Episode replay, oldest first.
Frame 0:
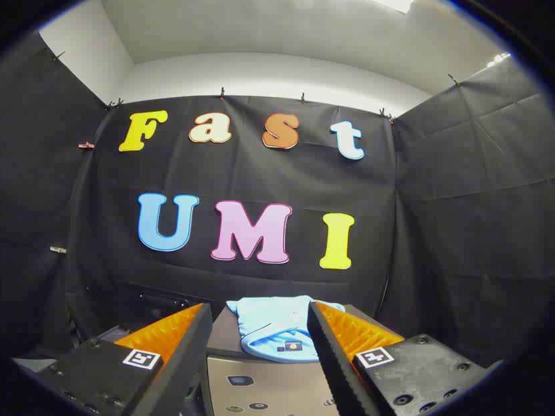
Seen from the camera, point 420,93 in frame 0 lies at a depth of 1537 mm.
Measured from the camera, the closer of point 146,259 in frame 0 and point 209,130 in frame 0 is point 146,259 in frame 0.
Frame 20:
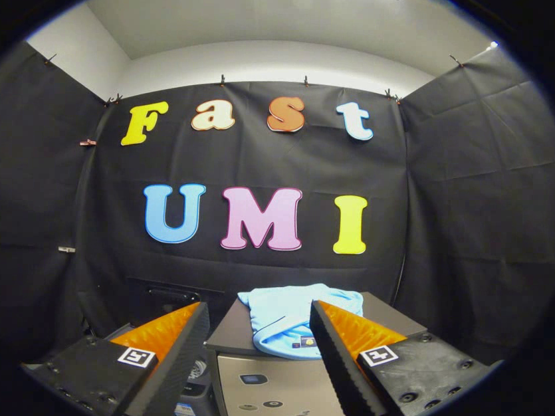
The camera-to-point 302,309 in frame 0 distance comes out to 464 mm.
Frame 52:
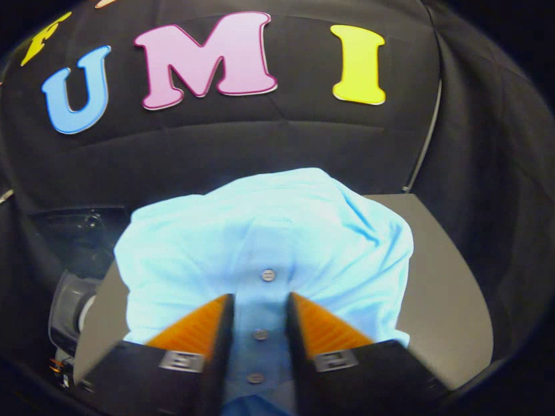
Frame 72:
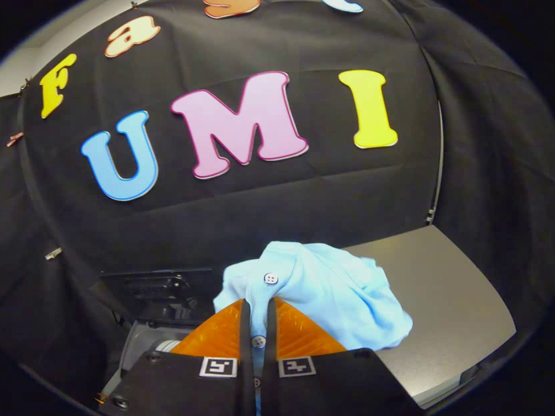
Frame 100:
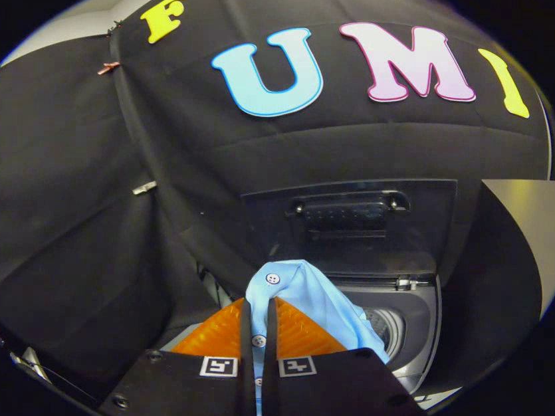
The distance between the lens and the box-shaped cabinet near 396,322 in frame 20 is 326 mm.
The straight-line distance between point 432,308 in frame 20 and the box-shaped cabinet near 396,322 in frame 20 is 610 mm.
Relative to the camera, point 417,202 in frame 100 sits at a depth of 307 mm.
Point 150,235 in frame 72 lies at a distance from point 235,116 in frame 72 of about 572 mm.
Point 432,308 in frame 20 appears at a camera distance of 668 mm.
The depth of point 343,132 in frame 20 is 1041 mm.
